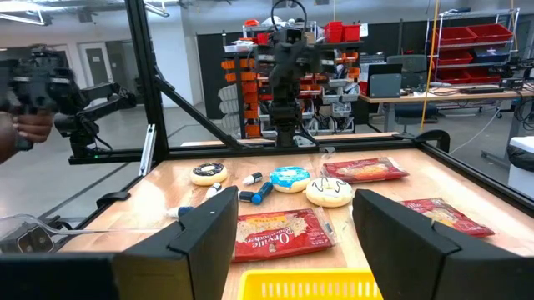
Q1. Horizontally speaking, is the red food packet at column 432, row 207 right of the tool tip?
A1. yes

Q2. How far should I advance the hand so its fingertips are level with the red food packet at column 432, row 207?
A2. 27.2 cm

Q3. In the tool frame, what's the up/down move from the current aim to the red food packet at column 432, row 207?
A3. down 17.6 cm

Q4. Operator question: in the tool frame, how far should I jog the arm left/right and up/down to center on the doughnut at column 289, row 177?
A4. right 3.1 cm, then down 18.4 cm

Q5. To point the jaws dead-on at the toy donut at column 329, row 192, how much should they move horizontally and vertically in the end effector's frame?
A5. right 9.7 cm, then down 18.2 cm

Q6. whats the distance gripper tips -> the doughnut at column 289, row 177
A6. 43.5 cm

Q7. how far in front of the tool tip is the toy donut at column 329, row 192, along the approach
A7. 33.2 cm

